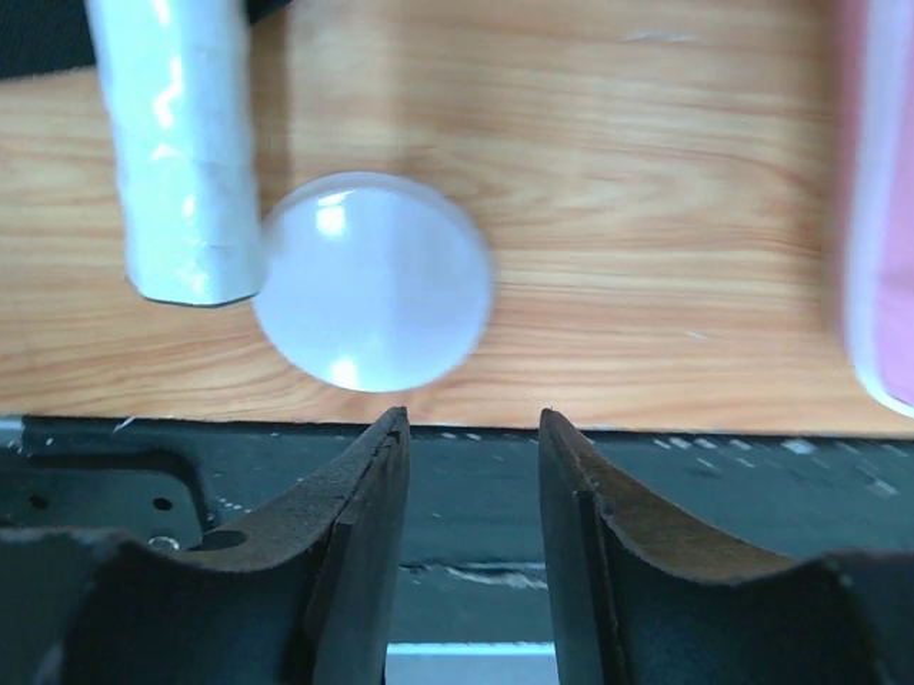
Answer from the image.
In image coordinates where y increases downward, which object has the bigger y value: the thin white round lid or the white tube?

The thin white round lid

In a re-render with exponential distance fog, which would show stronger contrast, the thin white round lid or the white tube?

The white tube

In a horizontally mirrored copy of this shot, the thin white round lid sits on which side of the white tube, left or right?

Left

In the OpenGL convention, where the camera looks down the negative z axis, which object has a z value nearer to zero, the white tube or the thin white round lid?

The white tube

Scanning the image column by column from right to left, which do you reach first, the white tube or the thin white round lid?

The thin white round lid

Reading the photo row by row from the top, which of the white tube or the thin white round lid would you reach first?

The white tube

